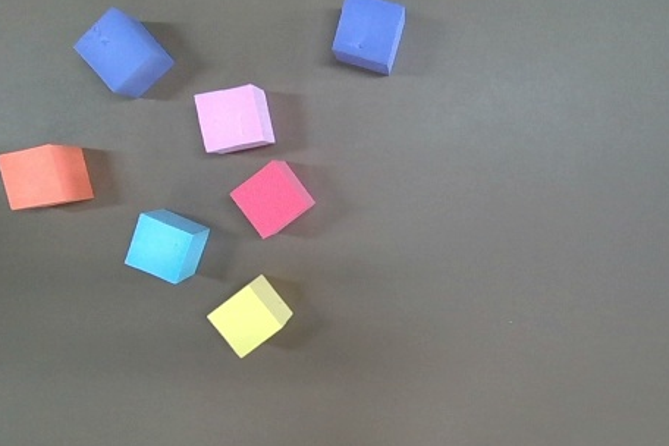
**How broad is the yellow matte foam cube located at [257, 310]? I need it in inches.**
About 3.0in

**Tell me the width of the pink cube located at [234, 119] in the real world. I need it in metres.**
About 0.071m

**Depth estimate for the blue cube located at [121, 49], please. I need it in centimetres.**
About 57.7cm

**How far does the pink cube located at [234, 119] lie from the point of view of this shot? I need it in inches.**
About 23.1in

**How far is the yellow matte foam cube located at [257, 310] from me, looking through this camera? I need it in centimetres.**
About 61.7cm

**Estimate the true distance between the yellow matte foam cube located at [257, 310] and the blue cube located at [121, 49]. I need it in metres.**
About 0.303m

